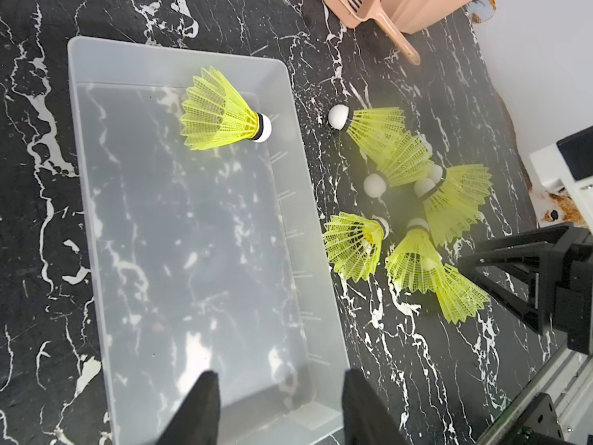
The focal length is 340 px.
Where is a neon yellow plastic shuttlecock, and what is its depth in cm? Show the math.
Position in the image: (218, 118)
Edges: (191, 148), (241, 96)
Size in pixels = √((241 - 191)² + (148 - 96)²) = 72 px
True size ≈ 5.9 cm
Distance = focal length · true size / size in pixels = 340 · 5.9 / 72 = 27.9 cm
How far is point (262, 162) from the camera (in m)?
0.34
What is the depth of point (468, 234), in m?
0.50
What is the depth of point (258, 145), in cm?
33.9
